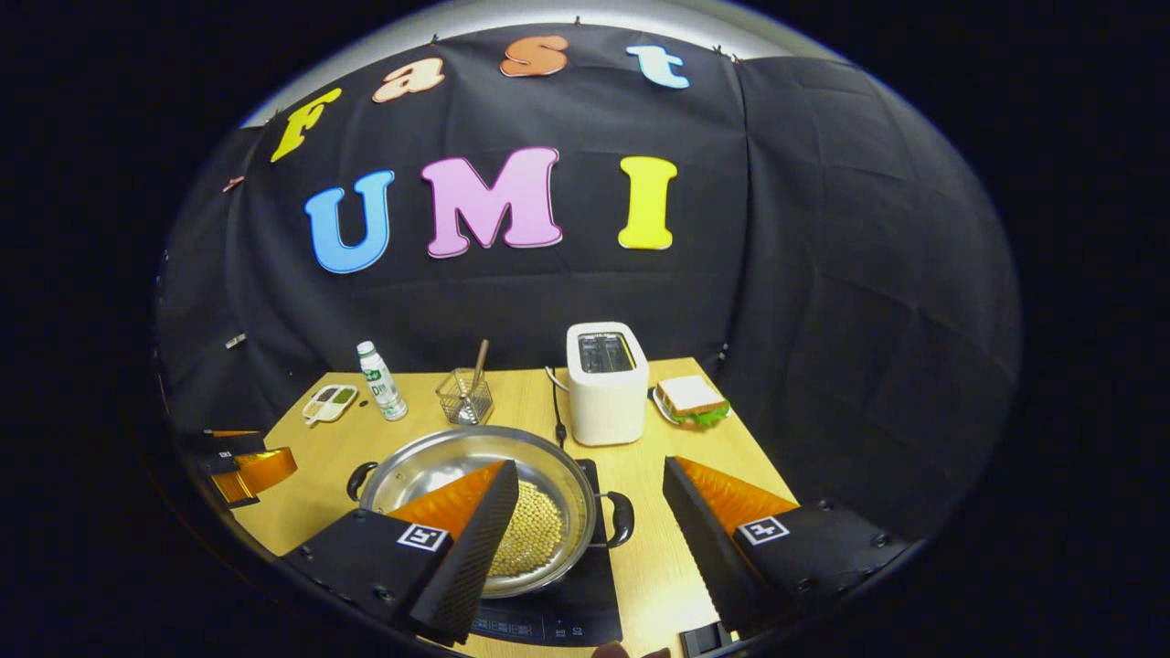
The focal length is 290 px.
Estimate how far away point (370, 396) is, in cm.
63.5
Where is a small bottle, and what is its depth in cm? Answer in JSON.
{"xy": [391, 405], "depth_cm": 54.0}
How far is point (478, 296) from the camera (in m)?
0.801
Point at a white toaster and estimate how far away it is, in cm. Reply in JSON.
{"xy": [603, 350], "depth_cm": 53.2}
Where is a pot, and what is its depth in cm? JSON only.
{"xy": [457, 451], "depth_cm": 36.4}
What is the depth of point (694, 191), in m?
0.750
